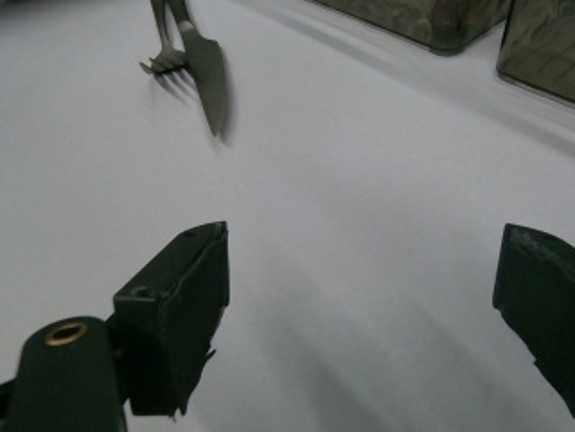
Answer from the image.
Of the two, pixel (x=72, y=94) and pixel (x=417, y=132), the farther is pixel (x=72, y=94).
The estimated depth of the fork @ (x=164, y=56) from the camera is 25 cm.
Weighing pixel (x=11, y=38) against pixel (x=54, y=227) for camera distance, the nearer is pixel (x=54, y=227).
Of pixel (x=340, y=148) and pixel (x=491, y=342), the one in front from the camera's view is pixel (x=491, y=342).
